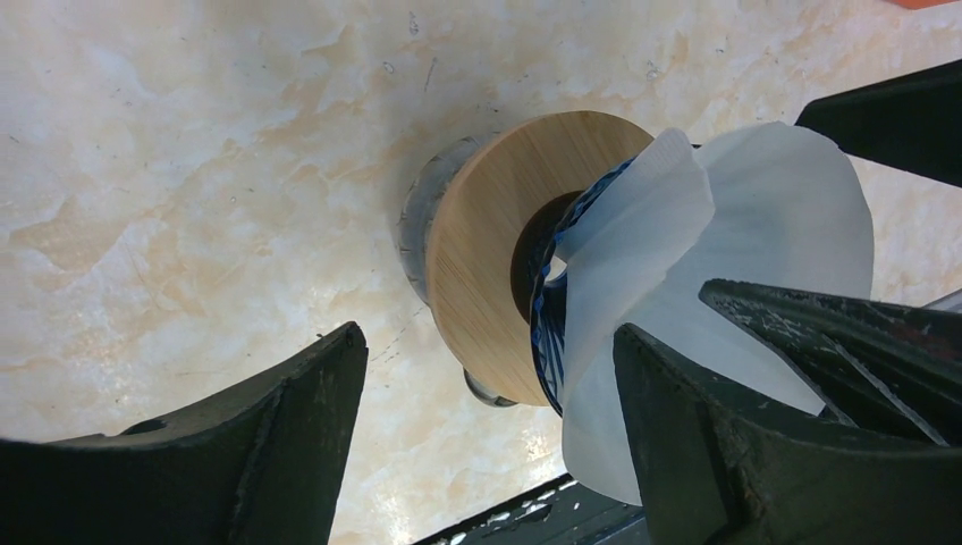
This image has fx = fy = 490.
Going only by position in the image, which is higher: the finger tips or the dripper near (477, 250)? the dripper near (477, 250)
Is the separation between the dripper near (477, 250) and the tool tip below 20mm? no
